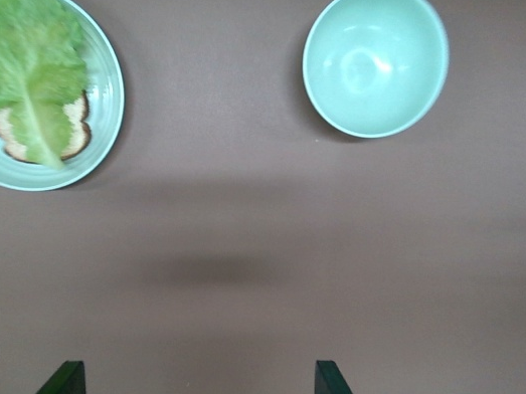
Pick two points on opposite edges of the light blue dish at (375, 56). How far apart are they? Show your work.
True size ≈ 13.4 cm
Edges: (303, 60), (448, 60)
Size in pixels = 448 - 303 = 145 px
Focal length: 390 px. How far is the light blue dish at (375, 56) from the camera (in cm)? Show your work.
Distance from the camera = focal length × true size / size in pixels = 390 × 13.4 / 145 = 36.0 cm
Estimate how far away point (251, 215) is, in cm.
44.2
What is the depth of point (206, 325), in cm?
47.2
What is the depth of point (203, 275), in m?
0.458
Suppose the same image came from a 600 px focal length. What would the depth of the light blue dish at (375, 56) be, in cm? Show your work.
Distance from the camera = focal length × true size / size in pixels = 600 × 13.4 / 145 = 55.4 cm
